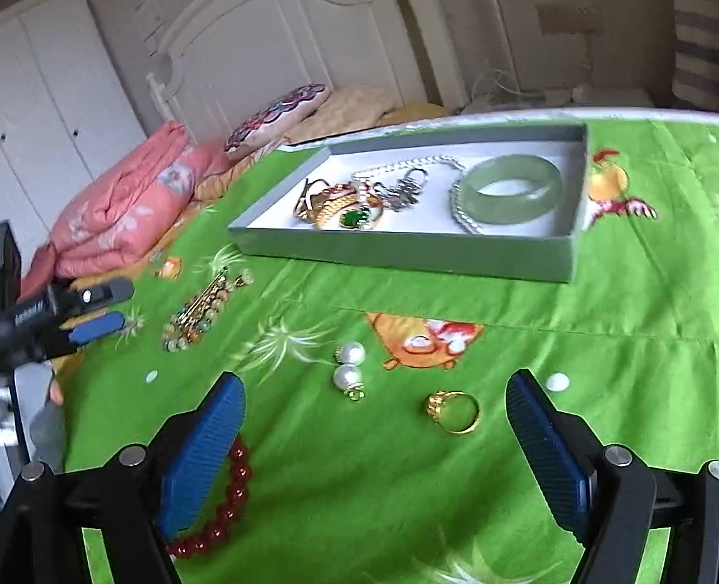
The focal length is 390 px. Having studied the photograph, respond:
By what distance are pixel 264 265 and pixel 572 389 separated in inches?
10.24

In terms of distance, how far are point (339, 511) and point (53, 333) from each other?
11.50 inches

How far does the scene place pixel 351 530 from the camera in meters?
0.14

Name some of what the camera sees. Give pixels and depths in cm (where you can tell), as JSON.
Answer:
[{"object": "pillow", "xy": [280, 113], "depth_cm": 99.1}, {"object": "jade bangle", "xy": [511, 189]}, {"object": "folded pink quilt", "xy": [122, 213], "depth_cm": 98.6}, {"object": "grey box", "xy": [406, 249], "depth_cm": 23.8}, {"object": "gold ring", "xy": [452, 410]}, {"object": "red bead bracelet", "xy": [224, 509]}]

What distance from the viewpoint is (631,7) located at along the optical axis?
22.76 inches

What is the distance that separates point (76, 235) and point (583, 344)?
1364 mm

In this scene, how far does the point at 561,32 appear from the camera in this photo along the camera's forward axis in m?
0.74

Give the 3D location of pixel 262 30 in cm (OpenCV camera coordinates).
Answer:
(-36.2, -93.6, 113.1)

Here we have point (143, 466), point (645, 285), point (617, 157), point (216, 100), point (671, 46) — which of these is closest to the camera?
point (143, 466)

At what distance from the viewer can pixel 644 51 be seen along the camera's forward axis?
642mm

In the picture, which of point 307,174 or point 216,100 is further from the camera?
point 216,100

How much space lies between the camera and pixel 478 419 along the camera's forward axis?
15.6cm

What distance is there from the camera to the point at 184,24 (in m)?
1.24

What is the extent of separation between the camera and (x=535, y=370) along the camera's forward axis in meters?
0.16

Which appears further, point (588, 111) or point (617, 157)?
point (588, 111)

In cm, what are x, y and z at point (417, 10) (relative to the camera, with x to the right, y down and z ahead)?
(15.2, -77.6, 85.2)

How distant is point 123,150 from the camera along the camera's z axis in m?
1.93

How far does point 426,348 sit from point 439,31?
102.8 cm
